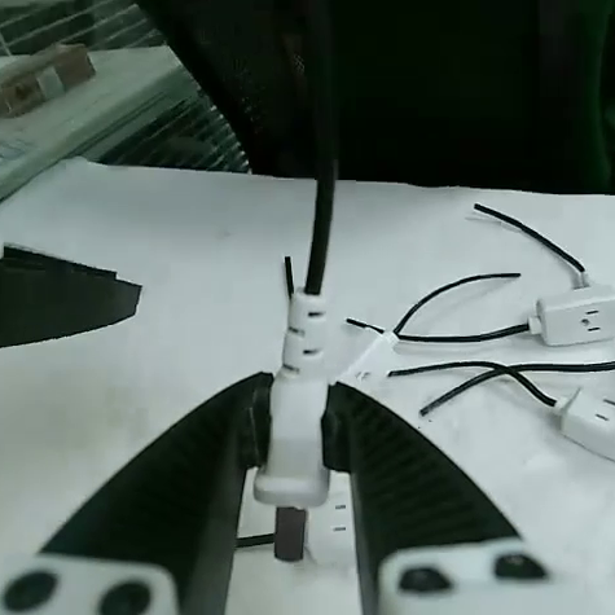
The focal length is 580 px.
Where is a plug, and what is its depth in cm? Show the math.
Pixel: (587, 313)
Edge pixels: (572, 290), (581, 343)
Apparent size = √((581 - 572)² + (343 - 290)²) = 54 px
Physical size ≈ 3.4 cm
Distance from the camera = focal length × physical size / apparent size = 580 × 3.4 / 54 = 36.5 cm
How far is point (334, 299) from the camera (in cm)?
46.2
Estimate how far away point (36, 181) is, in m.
0.792
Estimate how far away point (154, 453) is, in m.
0.104
